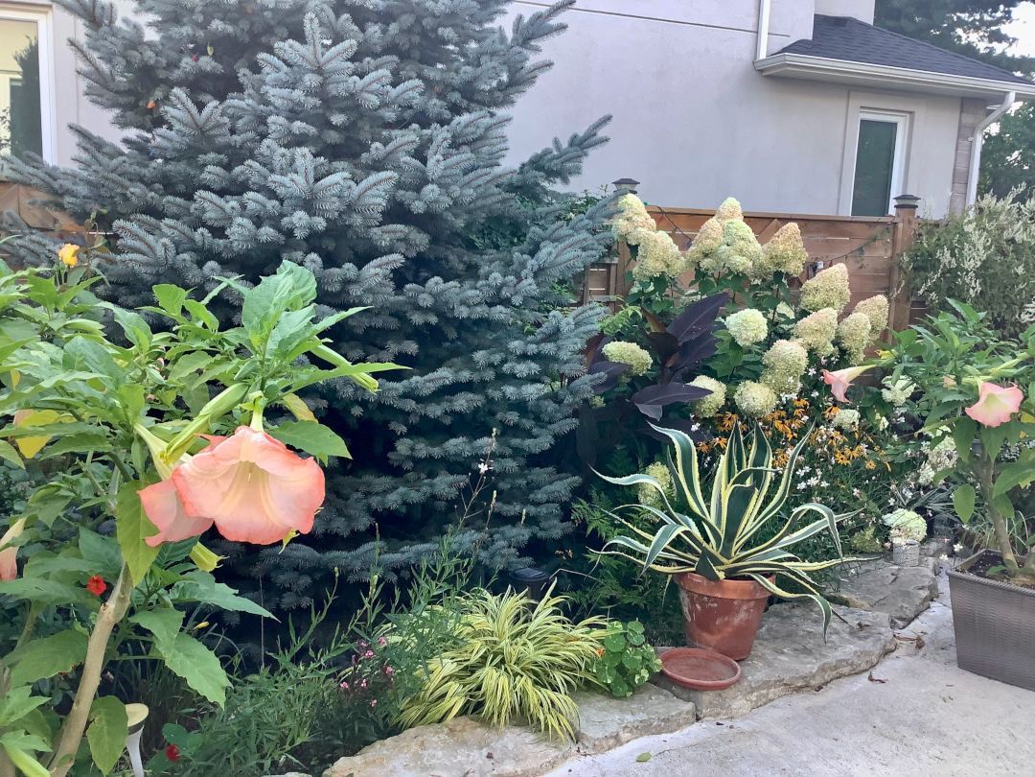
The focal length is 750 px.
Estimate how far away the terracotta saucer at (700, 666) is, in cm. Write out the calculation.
Edge pixels: (662, 666), (741, 672)
Physical span ≈ 28.3 cm
Span in the image = √((741 - 662)² + (672 - 666)²) = 79 px
Depth = focal length × physical span / span in the image = 750 × 28.3 / 79 = 268.7 cm
